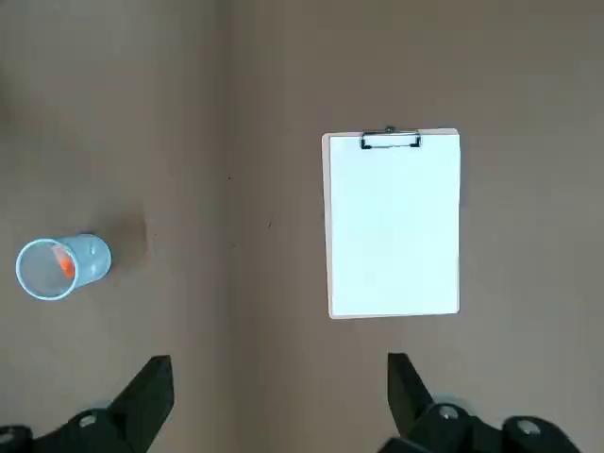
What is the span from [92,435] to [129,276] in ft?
1.905

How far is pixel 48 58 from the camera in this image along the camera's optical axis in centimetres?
58.2

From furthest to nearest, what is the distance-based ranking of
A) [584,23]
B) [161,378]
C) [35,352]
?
[35,352]
[584,23]
[161,378]

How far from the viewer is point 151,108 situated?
58.9 centimetres

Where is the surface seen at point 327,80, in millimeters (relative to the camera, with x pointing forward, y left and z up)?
(583, -40, 236)

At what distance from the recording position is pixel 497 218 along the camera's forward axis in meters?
0.603

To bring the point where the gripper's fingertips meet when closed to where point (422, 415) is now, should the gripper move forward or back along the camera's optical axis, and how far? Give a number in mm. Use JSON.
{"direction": "back", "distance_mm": 59}

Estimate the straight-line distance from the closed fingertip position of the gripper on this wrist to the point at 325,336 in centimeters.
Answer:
48.8

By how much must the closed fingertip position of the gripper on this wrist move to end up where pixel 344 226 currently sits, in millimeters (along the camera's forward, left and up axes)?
(450, -77, 57)

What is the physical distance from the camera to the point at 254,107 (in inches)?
23.14

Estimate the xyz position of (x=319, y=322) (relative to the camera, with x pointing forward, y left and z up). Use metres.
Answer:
(0.622, -0.028, -0.160)

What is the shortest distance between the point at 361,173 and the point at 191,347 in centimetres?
41.4

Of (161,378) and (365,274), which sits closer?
(161,378)

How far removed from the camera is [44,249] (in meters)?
0.535

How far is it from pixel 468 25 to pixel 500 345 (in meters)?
0.533

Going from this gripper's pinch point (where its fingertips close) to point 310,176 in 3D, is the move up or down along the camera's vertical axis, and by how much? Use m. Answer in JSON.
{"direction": "up", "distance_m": 0.140}

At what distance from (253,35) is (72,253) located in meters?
0.428

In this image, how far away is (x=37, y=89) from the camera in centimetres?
58.7

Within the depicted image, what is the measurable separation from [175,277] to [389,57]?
503 millimetres

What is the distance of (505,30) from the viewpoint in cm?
57.4

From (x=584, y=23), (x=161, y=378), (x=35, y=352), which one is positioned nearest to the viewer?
(x=161, y=378)

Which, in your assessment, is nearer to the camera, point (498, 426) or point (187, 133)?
point (187, 133)

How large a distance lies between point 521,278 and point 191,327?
56.6 cm

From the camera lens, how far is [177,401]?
2.086 feet

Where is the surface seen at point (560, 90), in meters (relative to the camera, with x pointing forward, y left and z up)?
(0.582, -0.413, 0.222)

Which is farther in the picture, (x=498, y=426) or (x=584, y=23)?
(x=498, y=426)

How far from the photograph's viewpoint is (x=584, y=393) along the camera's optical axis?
0.630 metres
